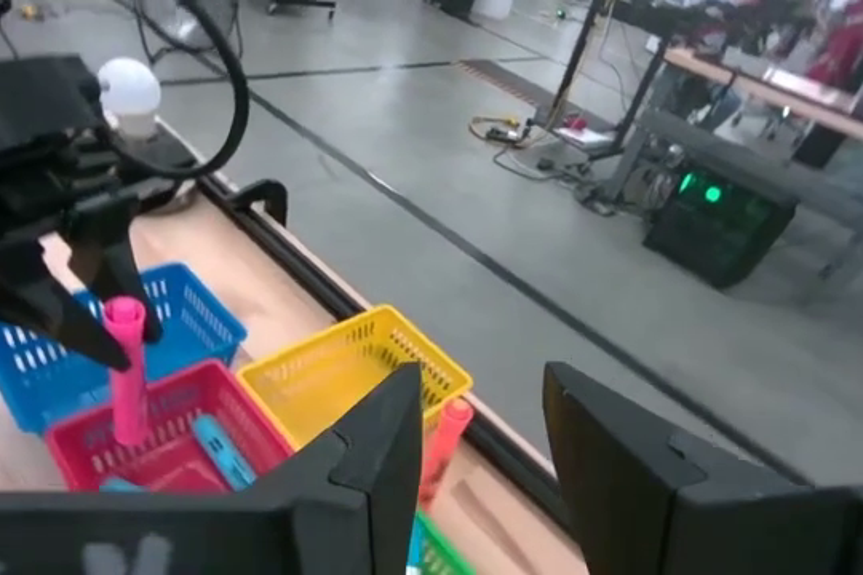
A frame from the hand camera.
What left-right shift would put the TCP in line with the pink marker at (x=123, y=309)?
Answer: Left: 0.161 metres.
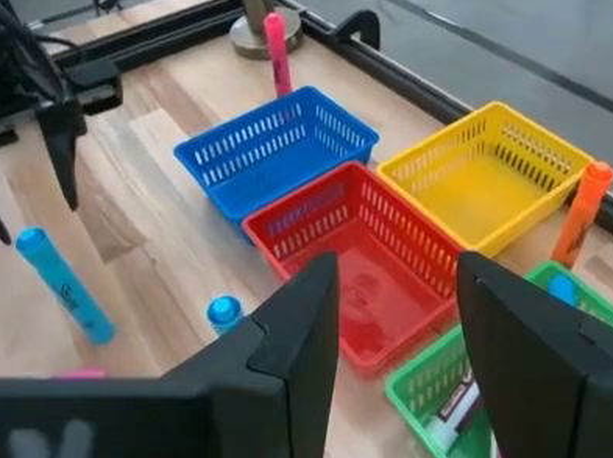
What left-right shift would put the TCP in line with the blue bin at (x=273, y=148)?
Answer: Left: 0.089 metres.
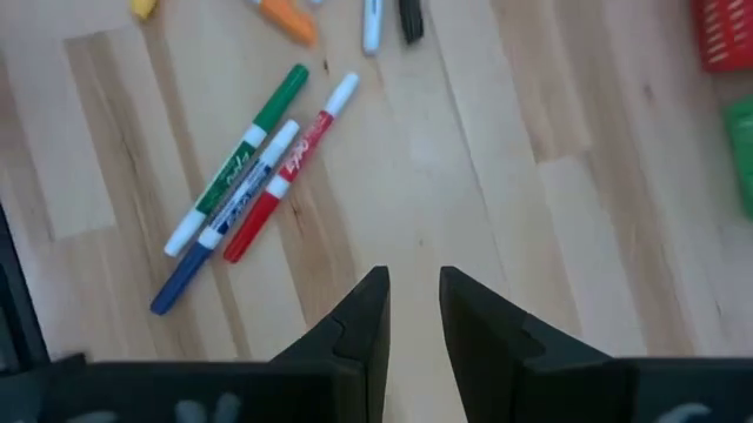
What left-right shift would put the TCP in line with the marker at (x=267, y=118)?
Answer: Left: 0.076 metres.
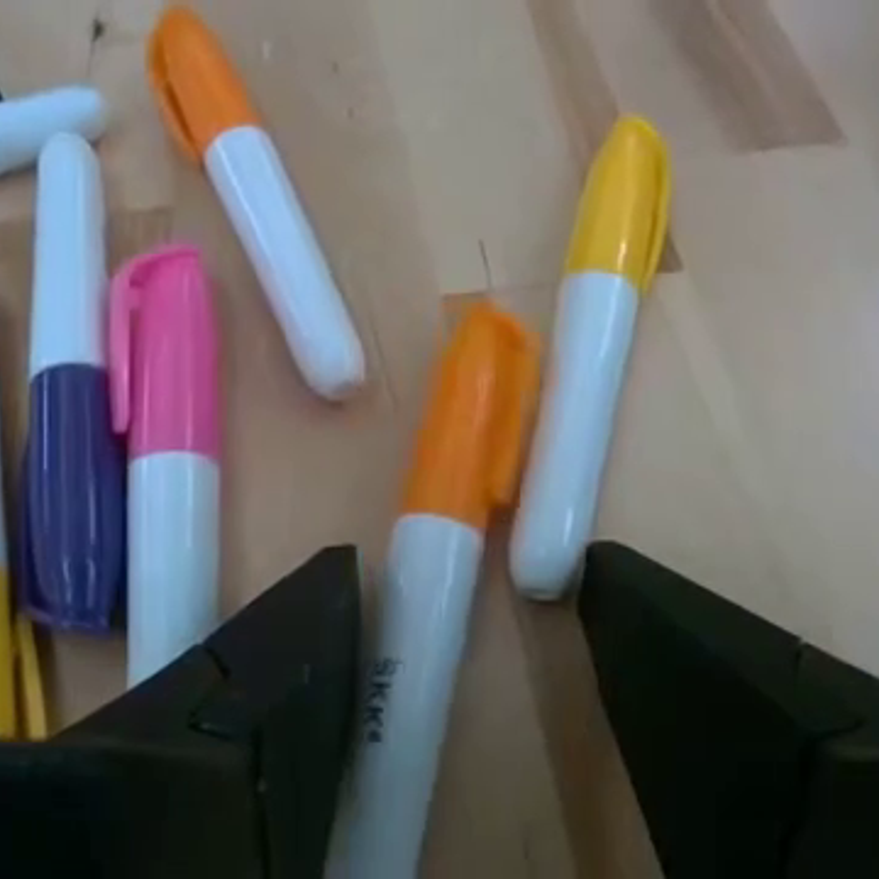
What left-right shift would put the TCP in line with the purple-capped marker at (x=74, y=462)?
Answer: Left: 0.050 metres.
